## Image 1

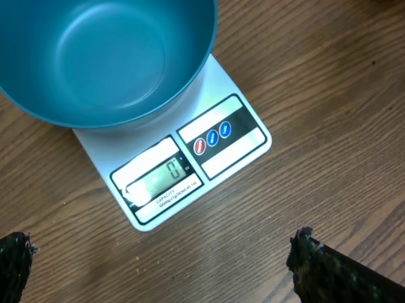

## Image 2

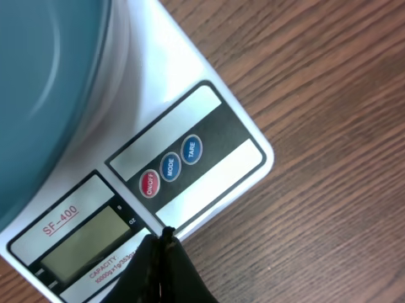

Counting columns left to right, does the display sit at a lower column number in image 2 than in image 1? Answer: yes
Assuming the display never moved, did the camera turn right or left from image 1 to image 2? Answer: right
